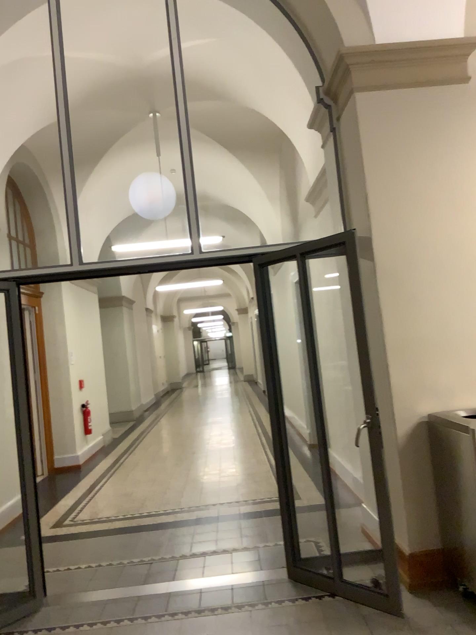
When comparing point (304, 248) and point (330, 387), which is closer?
point (304, 248)

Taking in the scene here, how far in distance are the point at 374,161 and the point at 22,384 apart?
266cm

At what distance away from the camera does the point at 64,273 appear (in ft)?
12.0

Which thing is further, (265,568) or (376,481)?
(265,568)

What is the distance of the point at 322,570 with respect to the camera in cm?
320

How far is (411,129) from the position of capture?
3.29 meters

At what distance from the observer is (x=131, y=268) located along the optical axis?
3682 millimetres

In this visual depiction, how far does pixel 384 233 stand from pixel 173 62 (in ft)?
6.39

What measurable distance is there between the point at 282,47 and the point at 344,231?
77.4 inches

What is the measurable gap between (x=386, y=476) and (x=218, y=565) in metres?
1.39

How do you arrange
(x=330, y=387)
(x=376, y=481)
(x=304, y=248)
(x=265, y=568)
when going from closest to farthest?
(x=376, y=481) → (x=304, y=248) → (x=265, y=568) → (x=330, y=387)

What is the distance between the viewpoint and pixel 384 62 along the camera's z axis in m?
3.27

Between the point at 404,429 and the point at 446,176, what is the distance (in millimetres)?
1570

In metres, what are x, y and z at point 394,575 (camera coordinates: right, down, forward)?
(0.88, 1.47, 2.95)

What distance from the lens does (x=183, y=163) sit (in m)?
3.71

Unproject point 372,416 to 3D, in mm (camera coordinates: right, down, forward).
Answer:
(725, 570, 2844)

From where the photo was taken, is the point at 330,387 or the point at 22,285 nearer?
the point at 22,285

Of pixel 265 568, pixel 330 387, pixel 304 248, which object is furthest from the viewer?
pixel 330 387

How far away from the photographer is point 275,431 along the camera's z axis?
355 centimetres

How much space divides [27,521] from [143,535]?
4.01 ft

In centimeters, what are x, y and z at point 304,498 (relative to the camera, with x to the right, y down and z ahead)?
(59, 162, 455)

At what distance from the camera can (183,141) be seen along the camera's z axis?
12.2 ft

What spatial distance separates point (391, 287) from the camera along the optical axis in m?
3.21
